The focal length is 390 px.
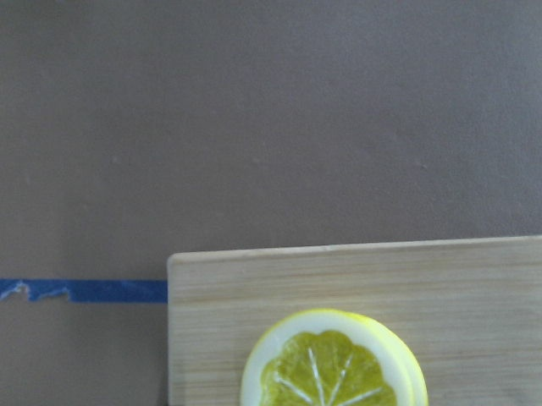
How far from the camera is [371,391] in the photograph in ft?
0.433

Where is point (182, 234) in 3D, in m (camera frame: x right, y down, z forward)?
(-0.041, 0.015, 0.180)

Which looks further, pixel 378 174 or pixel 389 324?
pixel 378 174

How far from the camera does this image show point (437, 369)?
150 mm

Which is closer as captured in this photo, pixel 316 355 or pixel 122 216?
pixel 316 355

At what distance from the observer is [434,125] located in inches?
7.11

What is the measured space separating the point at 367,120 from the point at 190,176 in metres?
0.086

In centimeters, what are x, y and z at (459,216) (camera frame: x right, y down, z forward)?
(8.4, 0.7, 17.5)

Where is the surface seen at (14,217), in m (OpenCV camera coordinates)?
(-0.121, 0.008, 0.184)

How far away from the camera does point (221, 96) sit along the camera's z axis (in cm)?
18.7

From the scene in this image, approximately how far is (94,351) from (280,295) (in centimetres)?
9.0

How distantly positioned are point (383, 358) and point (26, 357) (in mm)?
156

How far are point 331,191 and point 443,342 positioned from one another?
2.99 inches

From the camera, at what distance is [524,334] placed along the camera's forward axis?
15.0 cm

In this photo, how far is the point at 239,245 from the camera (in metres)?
0.178

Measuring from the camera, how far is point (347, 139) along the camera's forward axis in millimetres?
182

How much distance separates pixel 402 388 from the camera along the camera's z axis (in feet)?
0.427

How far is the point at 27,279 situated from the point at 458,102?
0.215 meters

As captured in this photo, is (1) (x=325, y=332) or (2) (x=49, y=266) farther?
(2) (x=49, y=266)

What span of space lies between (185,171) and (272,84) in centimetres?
5.8

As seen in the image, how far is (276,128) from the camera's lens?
0.604ft
